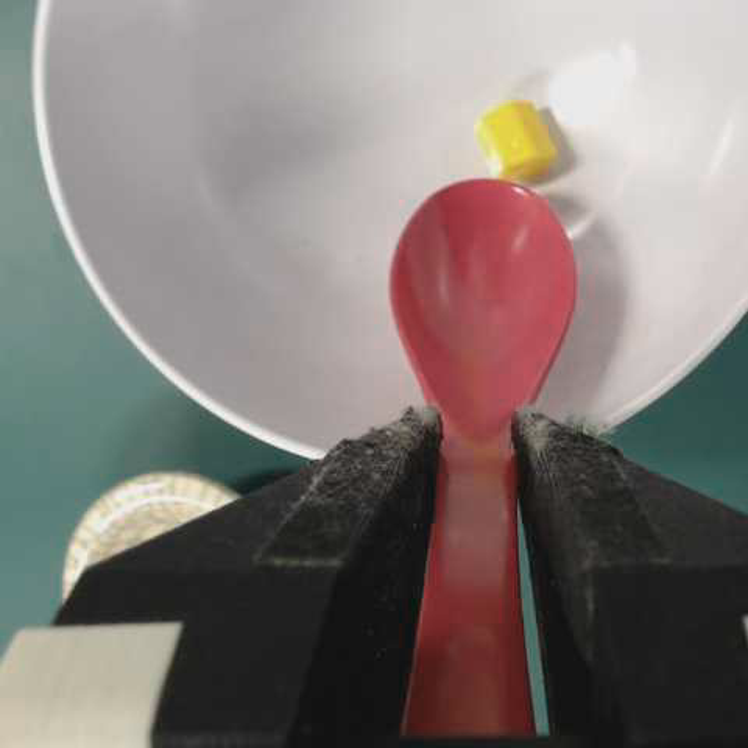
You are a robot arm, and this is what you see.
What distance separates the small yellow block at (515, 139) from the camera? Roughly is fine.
About 23 cm from the camera.

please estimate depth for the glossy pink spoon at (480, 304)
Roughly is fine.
About 19 cm from the camera.

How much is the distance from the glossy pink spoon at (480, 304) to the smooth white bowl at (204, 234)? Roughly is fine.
Straight line: 7 cm.

